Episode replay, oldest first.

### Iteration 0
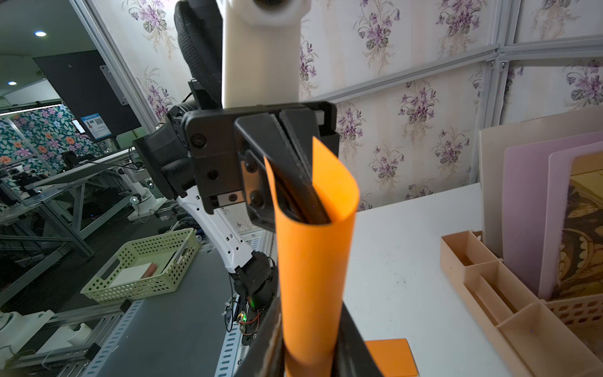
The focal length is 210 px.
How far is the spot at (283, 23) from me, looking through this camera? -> I'd say 4.0 inches.

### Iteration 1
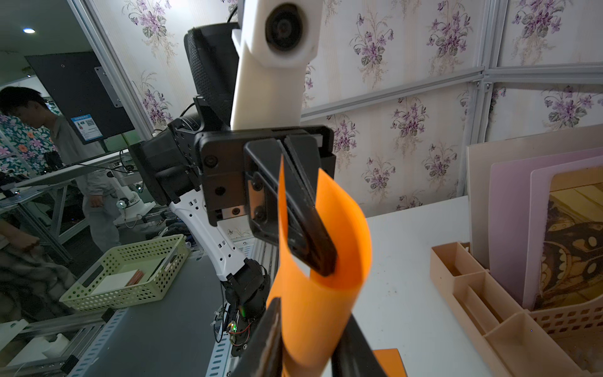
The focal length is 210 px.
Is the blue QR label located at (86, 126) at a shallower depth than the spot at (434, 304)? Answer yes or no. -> No.
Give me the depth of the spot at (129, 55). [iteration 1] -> 22.9 inches.

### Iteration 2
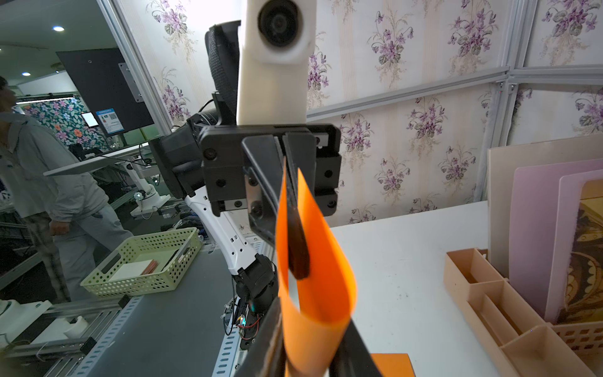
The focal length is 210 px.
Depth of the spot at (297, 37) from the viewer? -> 4.3 inches.
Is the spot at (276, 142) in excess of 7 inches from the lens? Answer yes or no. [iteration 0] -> No.
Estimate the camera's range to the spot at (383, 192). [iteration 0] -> The camera is 32.0 inches from the spot at (383, 192).
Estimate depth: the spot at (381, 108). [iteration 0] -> Roughly 26.6 inches from the viewpoint.
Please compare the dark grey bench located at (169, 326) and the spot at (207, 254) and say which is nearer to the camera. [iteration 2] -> The dark grey bench located at (169, 326), by the look of it.
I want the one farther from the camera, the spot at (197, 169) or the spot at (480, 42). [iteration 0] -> That would be the spot at (480, 42).
